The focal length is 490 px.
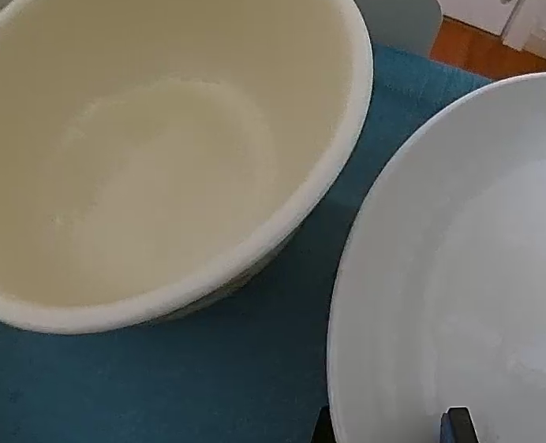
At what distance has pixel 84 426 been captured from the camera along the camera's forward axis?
0.442ft

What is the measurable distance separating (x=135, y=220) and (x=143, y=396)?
2.24 inches

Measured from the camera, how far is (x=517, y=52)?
117.5 centimetres

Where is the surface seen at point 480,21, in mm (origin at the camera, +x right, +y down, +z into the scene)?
(534, -588, 1189)

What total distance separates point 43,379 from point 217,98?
0.112 meters

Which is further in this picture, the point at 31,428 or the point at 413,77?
the point at 413,77

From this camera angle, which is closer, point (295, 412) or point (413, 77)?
point (295, 412)

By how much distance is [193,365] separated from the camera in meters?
0.141

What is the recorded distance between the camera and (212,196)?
15.9 cm

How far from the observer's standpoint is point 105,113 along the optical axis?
0.173 m

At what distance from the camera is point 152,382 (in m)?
0.139

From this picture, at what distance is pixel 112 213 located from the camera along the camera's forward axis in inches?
6.30

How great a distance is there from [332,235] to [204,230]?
42 millimetres

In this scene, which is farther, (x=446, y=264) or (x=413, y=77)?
(x=413, y=77)

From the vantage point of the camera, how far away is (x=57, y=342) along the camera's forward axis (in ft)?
0.482

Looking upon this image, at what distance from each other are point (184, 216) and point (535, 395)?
0.408 feet

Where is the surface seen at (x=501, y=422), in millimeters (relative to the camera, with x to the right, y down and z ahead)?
(64, 57, 117)

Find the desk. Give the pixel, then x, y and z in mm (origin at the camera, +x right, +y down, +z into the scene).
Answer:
(95,407), at (-59, 54, 137)
